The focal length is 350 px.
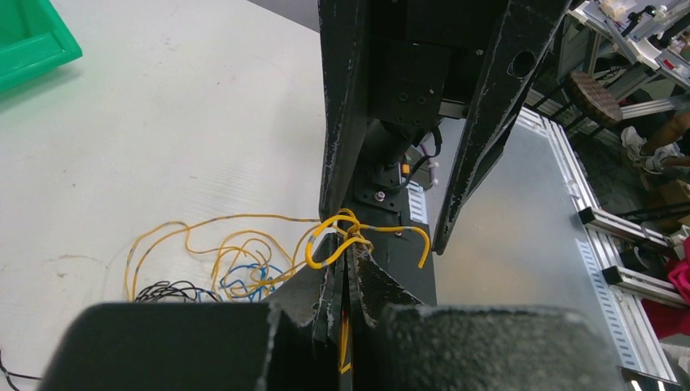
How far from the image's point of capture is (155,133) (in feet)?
1.241

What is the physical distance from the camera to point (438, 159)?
557mm

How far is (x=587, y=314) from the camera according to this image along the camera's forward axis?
1.762 ft

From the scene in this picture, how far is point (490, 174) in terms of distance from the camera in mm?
621

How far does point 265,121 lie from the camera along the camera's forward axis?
459 mm

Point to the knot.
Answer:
(350, 234)

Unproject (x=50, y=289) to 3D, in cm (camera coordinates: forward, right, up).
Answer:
(26.8, -23.1, -6.9)

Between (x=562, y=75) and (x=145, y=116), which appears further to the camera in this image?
(x=562, y=75)

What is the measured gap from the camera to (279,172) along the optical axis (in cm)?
42.5

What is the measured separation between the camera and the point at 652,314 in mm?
645

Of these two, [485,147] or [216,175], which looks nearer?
[485,147]

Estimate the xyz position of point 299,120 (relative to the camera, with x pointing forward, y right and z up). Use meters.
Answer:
(0.488, -0.069, 0.109)

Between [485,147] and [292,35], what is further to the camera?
[292,35]

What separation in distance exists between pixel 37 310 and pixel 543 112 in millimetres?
2374

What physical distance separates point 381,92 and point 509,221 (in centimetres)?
48.3

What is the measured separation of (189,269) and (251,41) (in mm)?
370

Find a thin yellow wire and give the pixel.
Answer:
(245,215)

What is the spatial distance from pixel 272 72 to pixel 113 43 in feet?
0.647

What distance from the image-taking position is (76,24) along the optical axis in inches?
16.18
